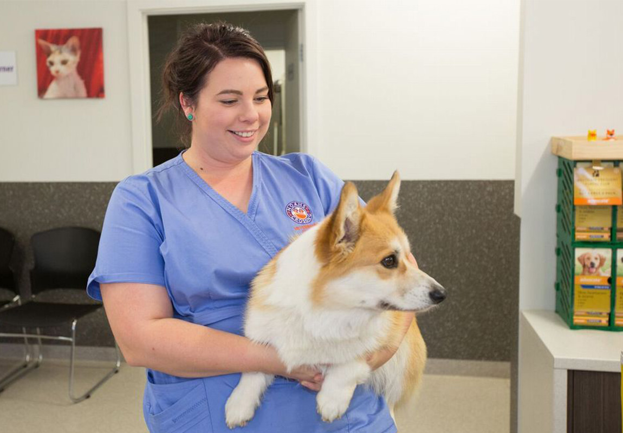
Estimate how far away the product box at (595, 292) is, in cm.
194.8
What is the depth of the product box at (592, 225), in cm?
193.7
